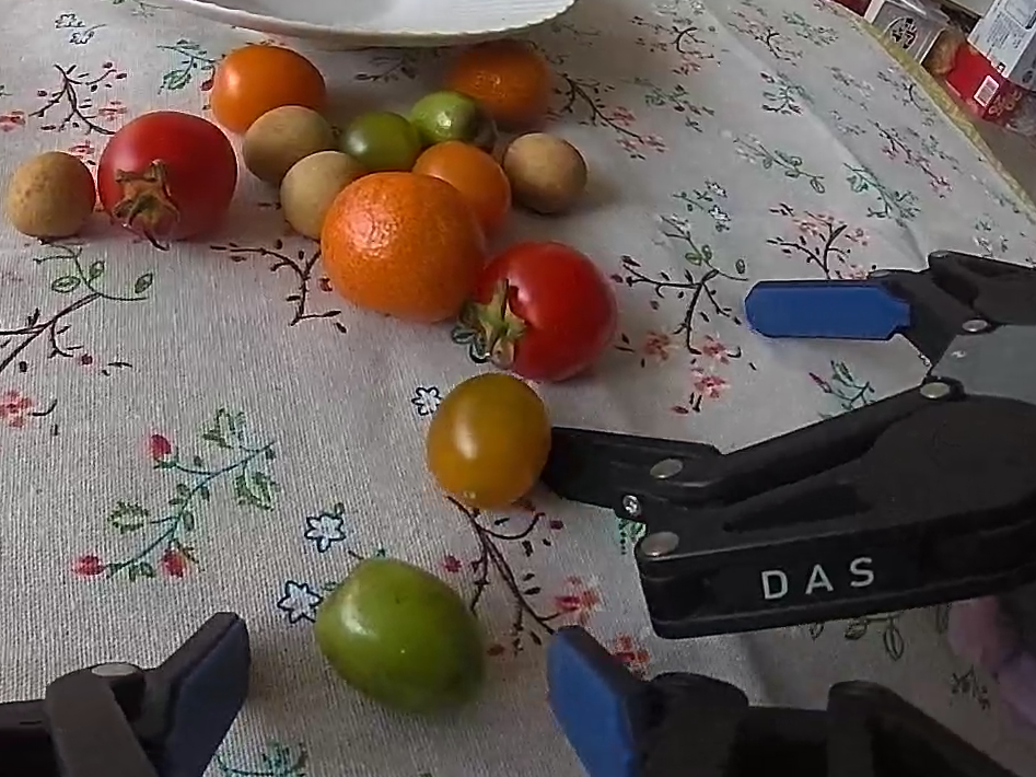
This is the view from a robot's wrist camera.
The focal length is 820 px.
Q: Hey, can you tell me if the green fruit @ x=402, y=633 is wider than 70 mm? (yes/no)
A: No
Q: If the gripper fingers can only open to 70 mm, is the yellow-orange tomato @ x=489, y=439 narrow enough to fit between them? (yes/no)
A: Yes
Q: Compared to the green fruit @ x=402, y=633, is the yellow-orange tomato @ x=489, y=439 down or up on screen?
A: Up
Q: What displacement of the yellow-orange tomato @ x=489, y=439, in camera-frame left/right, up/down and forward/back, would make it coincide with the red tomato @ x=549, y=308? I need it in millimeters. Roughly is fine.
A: 18 mm to the right, then 33 mm up, then 21 mm forward
